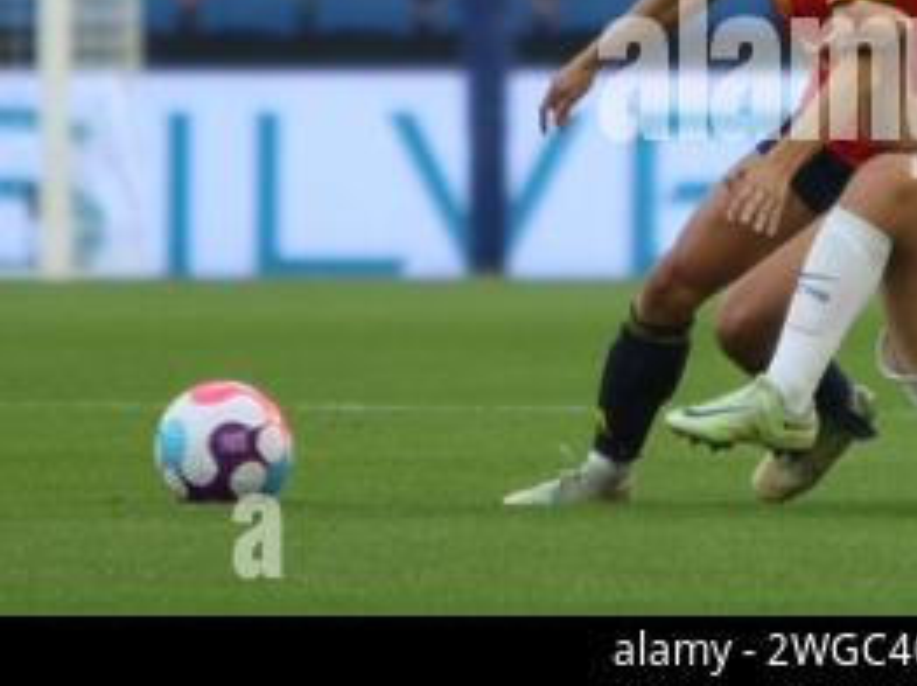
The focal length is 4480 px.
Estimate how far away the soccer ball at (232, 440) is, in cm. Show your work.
Endpoints: (152, 440), (294, 440)
Real span ≈ 28.9 cm
Span in the image = 294 - 152 = 142 px
Depth = focal length · real span / span in the image = 4480 · 28.9 / 142 = 911.8 cm
